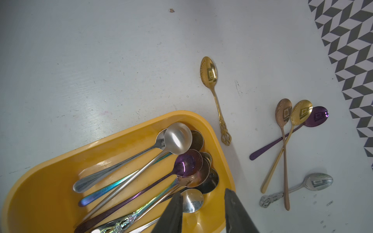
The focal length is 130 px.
* **the small silver spoon near (192, 199) target offset from the jaw tips:** left by 0.2 inches, down by 4.6 inches, forward by 3.0 inches
* **the purple-bowled spoon near (186, 163) left/right of gripper:** left
* **tool tip to the purple-bowled spoon near (186, 163) along axis:** 3.8 inches
